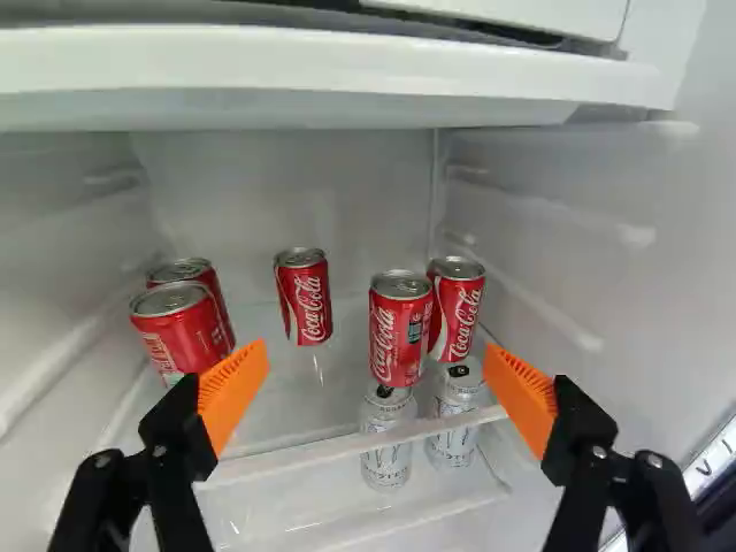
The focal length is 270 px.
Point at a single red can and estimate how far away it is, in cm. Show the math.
Position in the image: (305, 303)
Edges: (299, 247), (307, 346)
Apparent span = √((307 − 299)² + (346 − 247)²) = 99 px
Physical span ≈ 11.4 cm
Distance = focal length × physical span / apparent span = 270 × 11.4 / 99 = 31.1 cm
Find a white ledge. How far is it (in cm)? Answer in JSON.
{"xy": [344, 75], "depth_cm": 9.5}
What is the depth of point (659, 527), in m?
0.08
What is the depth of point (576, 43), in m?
0.12
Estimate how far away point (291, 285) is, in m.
0.28
